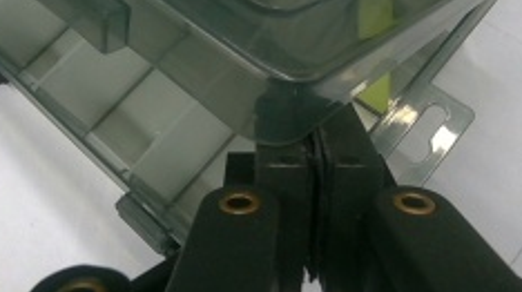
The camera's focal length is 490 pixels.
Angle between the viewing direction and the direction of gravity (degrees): 21°
